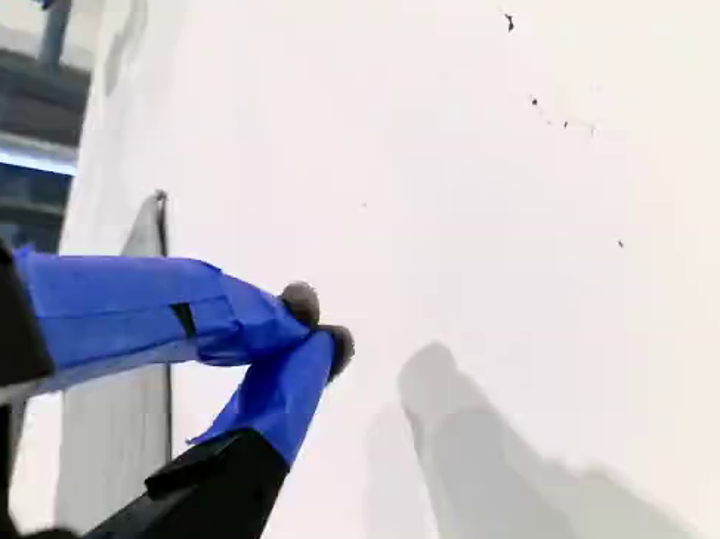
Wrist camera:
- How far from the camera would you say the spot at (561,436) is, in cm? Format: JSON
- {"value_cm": 11.4}
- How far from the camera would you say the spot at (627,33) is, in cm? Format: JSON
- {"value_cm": 11.4}
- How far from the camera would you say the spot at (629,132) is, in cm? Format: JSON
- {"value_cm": 11.1}
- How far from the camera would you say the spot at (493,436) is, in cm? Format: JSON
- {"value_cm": 12.7}
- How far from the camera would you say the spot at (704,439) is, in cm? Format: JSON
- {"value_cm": 9.4}
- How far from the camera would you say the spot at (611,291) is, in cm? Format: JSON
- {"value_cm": 11.0}
